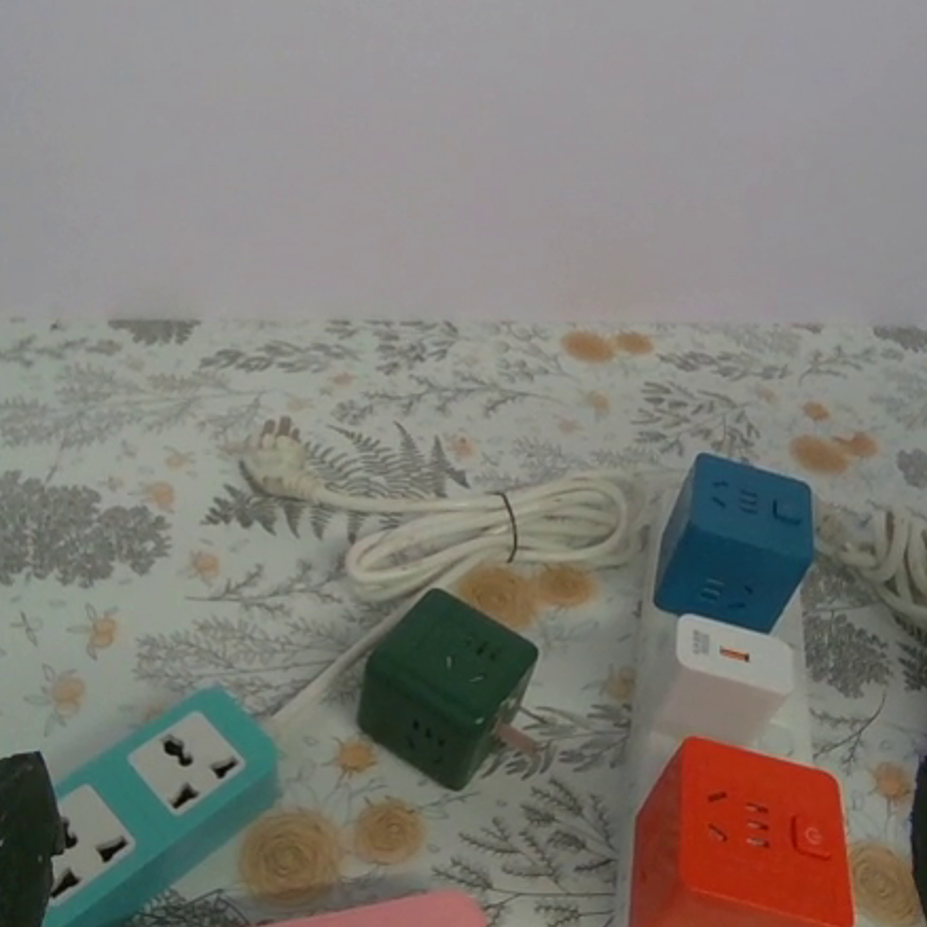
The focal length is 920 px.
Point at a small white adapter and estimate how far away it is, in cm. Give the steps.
Position in the image: (729, 669)
Edges: (663, 670), (782, 702)
Size in pixels = sqrt((782 - 663)^2 + (702 - 670)^2) = 123 px
Real size: about 4.9 cm
Distance from the camera = focal length * real size / size in pixels = 920 * 4.9 / 123 = 36.7 cm
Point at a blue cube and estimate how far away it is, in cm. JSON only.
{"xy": [735, 559], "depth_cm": 42.7}
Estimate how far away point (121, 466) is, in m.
0.517
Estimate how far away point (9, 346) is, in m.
0.579
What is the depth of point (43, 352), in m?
0.580
